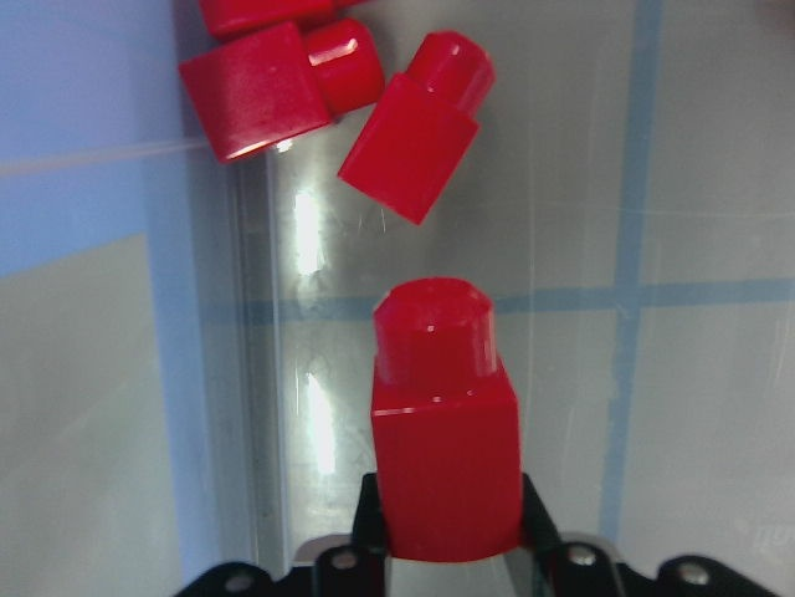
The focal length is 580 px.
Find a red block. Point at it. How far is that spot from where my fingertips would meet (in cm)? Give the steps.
Where the fingertips would meet: at (445, 507), depth ~ 16.0 cm
Red block: at (445, 407), depth ~ 11.7 cm
Ahead = object depth - fingertip depth = 11.7 - 16.0 = -4.3 cm
Right of the fingertips ~ -0.3 cm
Down from the fingertips ~ -3.6 cm
Total distance = sqrt(ahead**2 + right**2 + down**2) = sqrt((-4.3)**2 + (-0.3)**2 + (-3.6)**2) = 5.6 cm
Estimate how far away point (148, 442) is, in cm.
16.4
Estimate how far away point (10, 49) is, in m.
0.108
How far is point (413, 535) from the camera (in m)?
0.124
